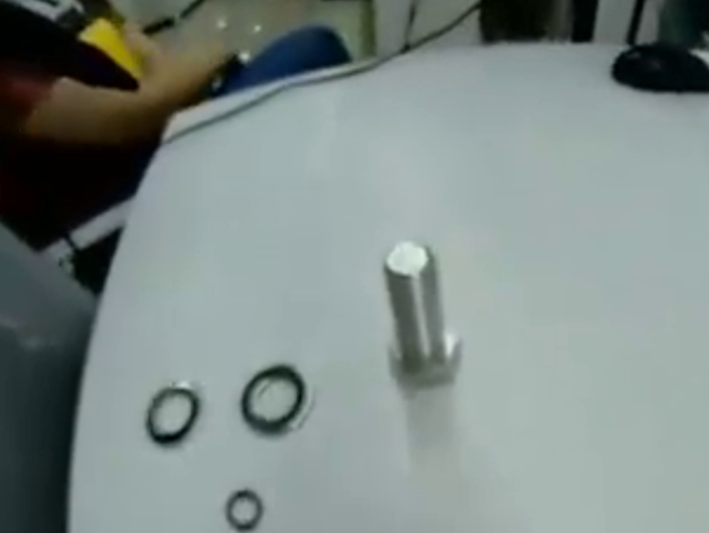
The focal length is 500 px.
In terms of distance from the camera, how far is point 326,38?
79.3 cm

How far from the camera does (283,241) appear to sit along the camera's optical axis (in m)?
0.31

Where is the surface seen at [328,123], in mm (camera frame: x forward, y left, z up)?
(400, 27, 115)

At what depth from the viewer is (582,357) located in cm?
20.8

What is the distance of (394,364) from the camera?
8.99 inches

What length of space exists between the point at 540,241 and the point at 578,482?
13.9 centimetres

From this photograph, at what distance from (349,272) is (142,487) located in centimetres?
15.6

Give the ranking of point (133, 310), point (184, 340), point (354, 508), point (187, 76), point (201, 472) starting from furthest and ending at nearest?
point (187, 76) > point (133, 310) > point (184, 340) > point (201, 472) > point (354, 508)

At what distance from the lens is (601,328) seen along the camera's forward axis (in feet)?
0.71

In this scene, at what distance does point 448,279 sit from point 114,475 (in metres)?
0.20

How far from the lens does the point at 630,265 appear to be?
240 millimetres

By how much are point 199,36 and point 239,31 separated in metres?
0.42

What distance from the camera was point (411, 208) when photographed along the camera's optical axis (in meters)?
0.30

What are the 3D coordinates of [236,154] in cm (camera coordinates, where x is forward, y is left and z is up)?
(39.8, 10.0, 9.2)

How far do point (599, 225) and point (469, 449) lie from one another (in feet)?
0.52

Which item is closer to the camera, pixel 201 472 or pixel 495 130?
pixel 201 472

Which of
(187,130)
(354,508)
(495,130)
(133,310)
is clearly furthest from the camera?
(187,130)

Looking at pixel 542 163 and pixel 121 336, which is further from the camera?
pixel 542 163

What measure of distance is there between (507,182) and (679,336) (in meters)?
0.15

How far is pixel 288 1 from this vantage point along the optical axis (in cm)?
347.9

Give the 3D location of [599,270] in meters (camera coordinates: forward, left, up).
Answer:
(0.242, -0.128, 0.001)

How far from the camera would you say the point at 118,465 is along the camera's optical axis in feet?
0.75

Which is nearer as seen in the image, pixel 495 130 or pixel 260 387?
pixel 260 387
